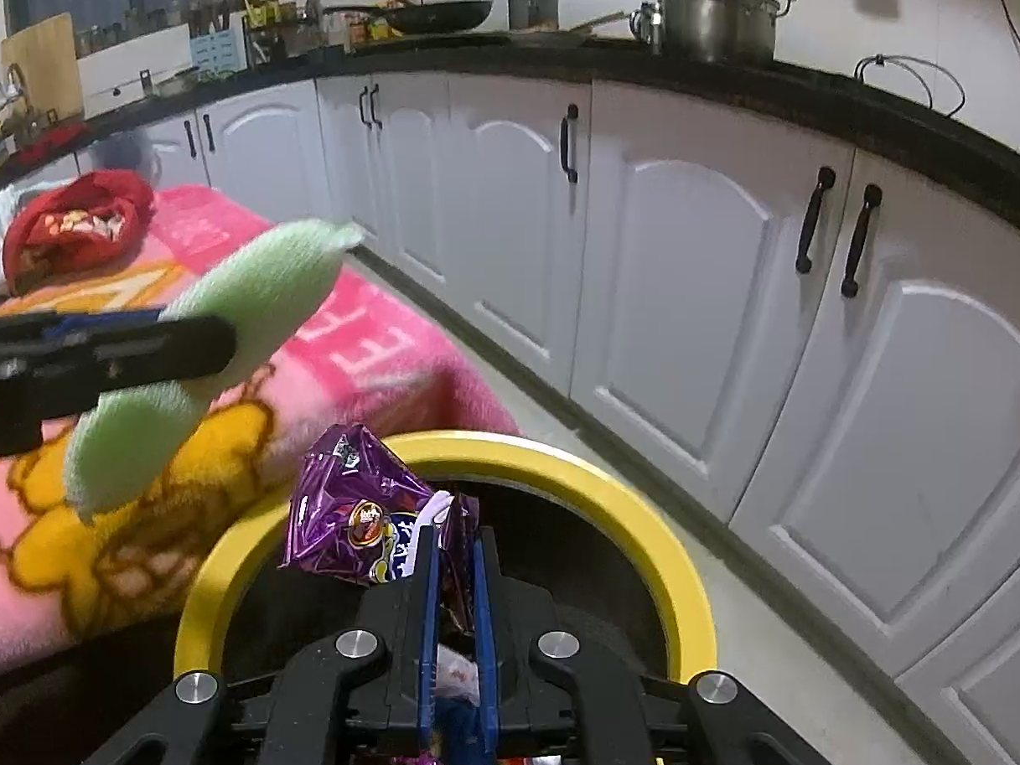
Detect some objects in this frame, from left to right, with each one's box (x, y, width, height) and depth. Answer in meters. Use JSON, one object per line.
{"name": "red bag", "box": [3, 169, 150, 126], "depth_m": 0.459}
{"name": "blue plastic basket", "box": [189, 29, 52, 46], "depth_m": 1.526}
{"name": "black frying pan", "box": [379, 0, 115, 35], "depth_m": 1.100}

